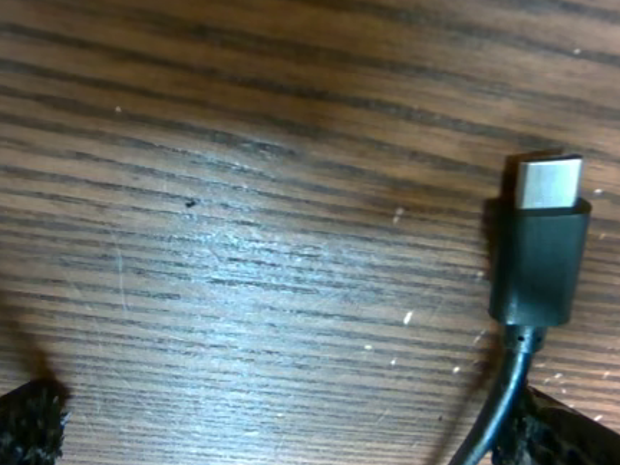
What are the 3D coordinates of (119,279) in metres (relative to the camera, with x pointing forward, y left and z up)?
(0.076, 0.032, -0.008)

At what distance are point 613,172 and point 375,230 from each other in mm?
36

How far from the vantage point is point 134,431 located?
0.101 metres

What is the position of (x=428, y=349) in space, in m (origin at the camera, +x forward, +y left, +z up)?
(0.091, -0.023, -0.023)

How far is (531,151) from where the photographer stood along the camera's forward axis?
0.068m

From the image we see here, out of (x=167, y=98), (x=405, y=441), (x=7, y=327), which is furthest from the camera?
(x=405, y=441)

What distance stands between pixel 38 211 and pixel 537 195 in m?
0.073

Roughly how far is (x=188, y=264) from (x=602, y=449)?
68mm

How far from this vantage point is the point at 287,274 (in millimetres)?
78

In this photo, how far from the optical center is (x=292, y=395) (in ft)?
0.318

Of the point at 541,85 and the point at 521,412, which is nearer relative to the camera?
the point at 541,85

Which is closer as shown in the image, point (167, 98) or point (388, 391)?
point (167, 98)

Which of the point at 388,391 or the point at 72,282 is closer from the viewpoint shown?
the point at 72,282

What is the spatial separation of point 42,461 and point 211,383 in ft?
0.114

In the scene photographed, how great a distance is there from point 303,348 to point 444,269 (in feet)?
0.099

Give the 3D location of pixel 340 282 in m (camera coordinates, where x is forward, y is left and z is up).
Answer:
(0.080, -0.005, -0.008)

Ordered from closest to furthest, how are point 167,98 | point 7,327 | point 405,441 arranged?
point 167,98, point 7,327, point 405,441

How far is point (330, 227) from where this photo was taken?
2.88 inches

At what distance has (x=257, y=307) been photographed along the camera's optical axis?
0.269 feet

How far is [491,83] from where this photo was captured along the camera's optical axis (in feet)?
0.203

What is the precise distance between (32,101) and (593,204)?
3.24 inches

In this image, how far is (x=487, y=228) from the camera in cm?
7.5

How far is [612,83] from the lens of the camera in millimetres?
63
